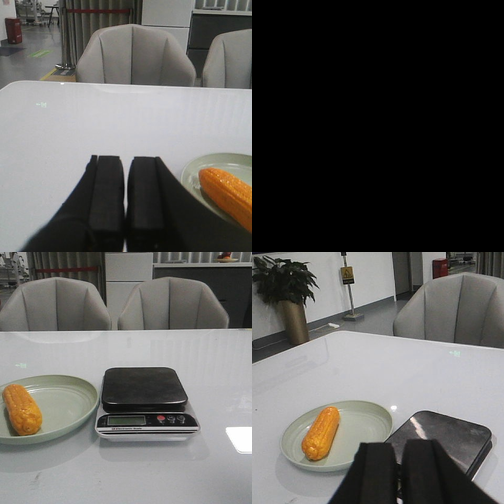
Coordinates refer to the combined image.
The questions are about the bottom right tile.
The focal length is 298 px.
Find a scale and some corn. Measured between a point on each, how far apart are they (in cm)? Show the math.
Scale: at (448, 435), depth ~ 46.3 cm
Corn: at (322, 432), depth ~ 49.3 cm
Offset in the image plane ~ 20.3 cm
Depth offset = 49.3 - 46.3 = 3.0 cm
Total distance = sqrt(offset in the image plane**2 + depth offset**2) = sqrt(20.3**2 + 3.0**2) = 20.5 cm
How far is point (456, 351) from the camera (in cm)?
88.9
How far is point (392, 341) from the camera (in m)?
1.033
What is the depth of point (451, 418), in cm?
50.5
